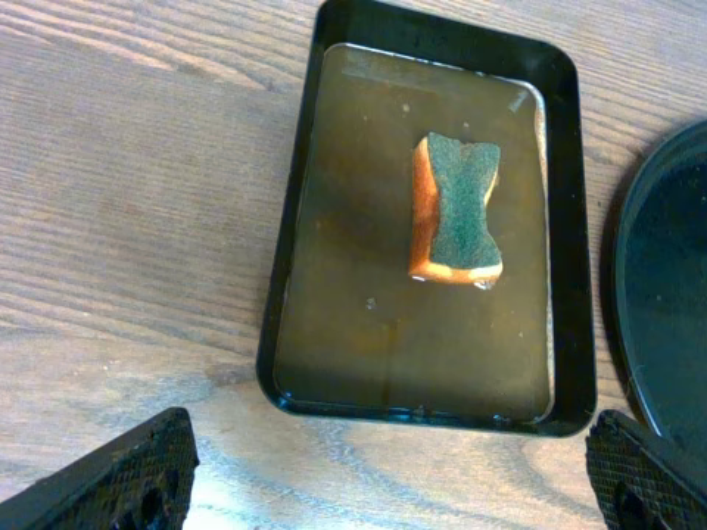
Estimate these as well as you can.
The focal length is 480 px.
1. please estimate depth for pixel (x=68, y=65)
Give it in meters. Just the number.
0.317
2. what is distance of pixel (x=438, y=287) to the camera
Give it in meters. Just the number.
0.301
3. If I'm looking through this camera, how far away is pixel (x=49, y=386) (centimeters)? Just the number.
25.9
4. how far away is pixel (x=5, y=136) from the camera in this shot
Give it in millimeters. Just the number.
297
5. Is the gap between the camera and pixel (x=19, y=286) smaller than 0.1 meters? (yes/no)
no
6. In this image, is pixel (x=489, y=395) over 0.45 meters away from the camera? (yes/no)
no
